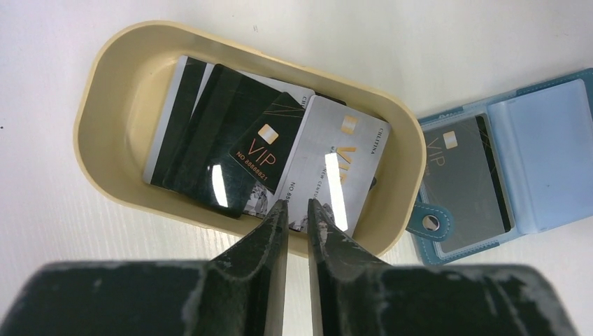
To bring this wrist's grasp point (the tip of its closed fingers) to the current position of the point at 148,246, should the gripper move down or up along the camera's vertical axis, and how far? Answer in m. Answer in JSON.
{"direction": "down", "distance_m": 0.034}

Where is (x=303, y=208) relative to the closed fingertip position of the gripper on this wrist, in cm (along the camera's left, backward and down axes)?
(-0.3, -4.5, 0.7)

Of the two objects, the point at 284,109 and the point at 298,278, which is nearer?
the point at 284,109

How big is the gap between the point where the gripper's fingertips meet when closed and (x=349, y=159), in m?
0.062

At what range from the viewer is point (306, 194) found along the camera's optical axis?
19.4cm

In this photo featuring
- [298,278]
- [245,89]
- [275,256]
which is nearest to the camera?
[275,256]

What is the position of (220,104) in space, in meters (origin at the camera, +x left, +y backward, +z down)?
(0.050, -0.189, -0.040)

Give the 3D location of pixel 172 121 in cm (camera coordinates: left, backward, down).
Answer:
(8.1, -19.0, -3.0)

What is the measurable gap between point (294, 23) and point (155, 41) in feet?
0.291

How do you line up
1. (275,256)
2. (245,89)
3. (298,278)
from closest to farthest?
(275,256), (245,89), (298,278)

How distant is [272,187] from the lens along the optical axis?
7.57 inches

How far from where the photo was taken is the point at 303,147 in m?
0.192

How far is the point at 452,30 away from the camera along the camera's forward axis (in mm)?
212

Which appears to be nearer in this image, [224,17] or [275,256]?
[275,256]

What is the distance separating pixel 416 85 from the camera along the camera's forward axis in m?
0.212

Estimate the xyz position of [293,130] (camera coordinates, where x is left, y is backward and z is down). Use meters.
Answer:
(0.005, -0.192, -0.024)

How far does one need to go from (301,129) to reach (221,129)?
0.164 ft

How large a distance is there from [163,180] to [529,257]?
0.265 m

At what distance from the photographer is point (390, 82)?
0.691ft

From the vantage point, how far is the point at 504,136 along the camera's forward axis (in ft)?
0.682

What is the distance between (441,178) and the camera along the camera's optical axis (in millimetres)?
207

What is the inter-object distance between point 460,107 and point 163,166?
0.673 ft

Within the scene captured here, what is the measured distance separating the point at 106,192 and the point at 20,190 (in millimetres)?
90

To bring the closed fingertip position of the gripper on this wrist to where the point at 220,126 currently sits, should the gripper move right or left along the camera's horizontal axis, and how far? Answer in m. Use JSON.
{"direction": "left", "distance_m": 0.049}

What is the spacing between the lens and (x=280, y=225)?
0.355ft

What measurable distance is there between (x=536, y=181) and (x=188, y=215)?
230 mm
